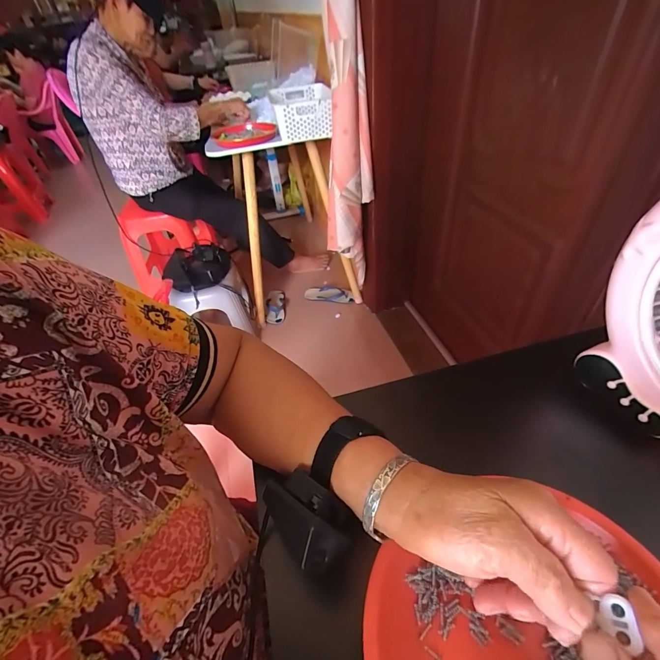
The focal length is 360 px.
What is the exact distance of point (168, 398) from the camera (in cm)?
26.4

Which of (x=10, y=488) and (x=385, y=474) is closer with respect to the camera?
(x=10, y=488)

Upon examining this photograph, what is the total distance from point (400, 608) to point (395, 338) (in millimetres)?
1448

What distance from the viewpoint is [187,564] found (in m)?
0.22

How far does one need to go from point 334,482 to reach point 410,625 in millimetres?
104

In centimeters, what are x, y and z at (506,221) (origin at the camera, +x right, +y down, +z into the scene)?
(45.7, -28.2, 91.8)

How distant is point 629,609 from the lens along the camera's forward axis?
0.16 m

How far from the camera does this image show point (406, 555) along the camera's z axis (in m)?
0.25

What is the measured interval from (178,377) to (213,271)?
3.753 feet

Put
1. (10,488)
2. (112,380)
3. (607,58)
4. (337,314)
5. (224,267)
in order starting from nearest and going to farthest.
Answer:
(10,488) → (112,380) → (607,58) → (224,267) → (337,314)

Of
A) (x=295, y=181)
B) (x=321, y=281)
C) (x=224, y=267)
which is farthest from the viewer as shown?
(x=295, y=181)

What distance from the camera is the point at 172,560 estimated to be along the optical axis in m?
0.21

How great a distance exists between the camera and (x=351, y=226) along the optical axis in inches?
48.96

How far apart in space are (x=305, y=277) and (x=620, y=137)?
4.853 ft

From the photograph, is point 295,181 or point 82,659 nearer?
point 82,659

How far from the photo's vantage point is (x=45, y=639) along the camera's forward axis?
0.511ft

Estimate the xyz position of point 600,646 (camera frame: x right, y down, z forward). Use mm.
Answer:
(118, 139, 155)

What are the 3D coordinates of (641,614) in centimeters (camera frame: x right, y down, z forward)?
(13.8, 12.6, 15.7)

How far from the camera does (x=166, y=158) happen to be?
132.1cm

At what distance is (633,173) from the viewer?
59.8cm

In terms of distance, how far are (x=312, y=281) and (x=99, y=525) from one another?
1.78 meters

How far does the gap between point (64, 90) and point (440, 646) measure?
2.41 meters

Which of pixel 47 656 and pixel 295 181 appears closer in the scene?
pixel 47 656
